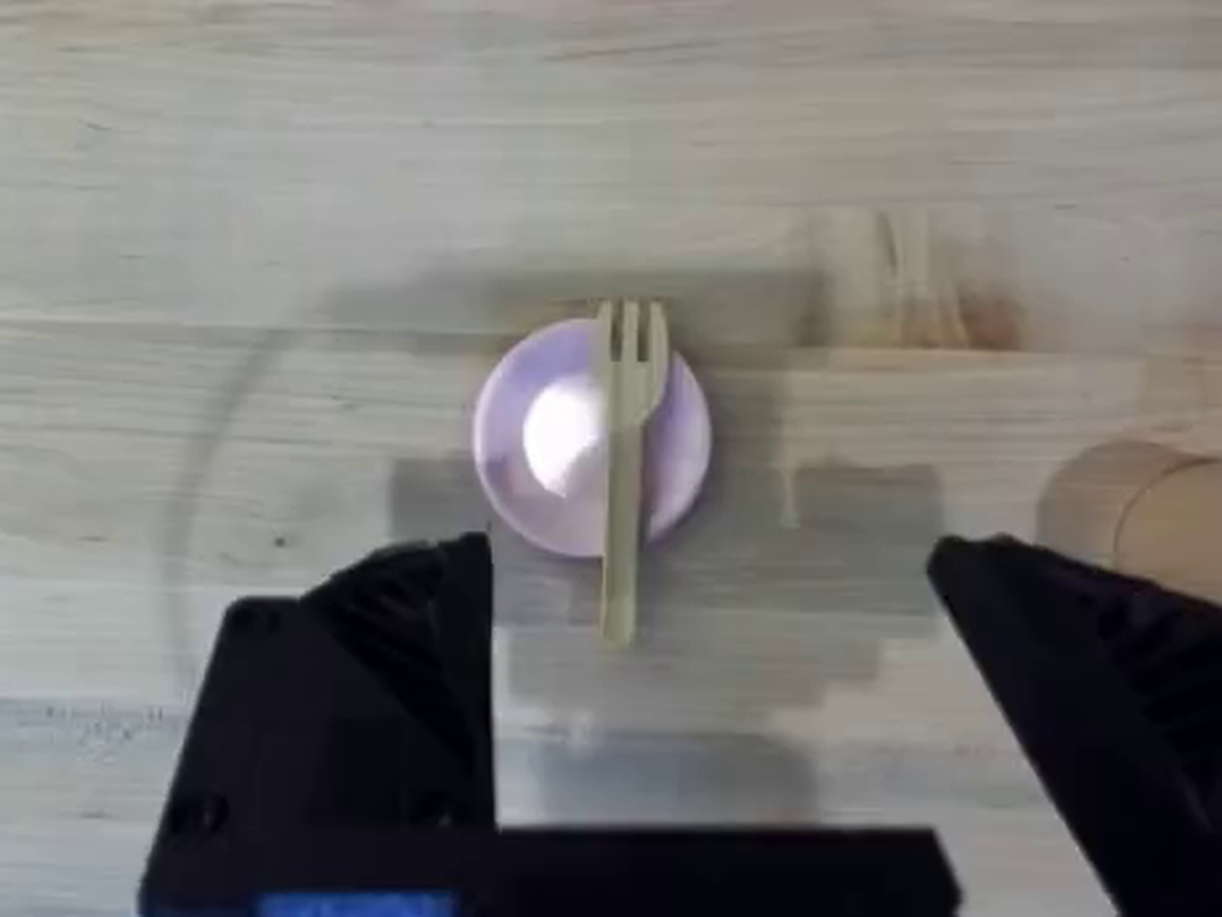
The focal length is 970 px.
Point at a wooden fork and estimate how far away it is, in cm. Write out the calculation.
Position in the image: (622, 469)
Edges: (634, 299), (634, 633)
Span in pixels = 633 − 299 = 334 px
Physical span ≈ 11.4 cm
Distance from the camera = focal length × physical span ÷ span in pixels = 970 × 11.4 ÷ 334 = 33.1 cm
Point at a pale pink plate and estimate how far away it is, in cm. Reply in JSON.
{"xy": [569, 439], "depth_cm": 33.1}
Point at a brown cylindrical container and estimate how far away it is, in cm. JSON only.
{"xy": [1202, 522], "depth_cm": 29.3}
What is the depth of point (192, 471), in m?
0.344
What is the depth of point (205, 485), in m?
0.344
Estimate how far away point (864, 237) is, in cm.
32.4
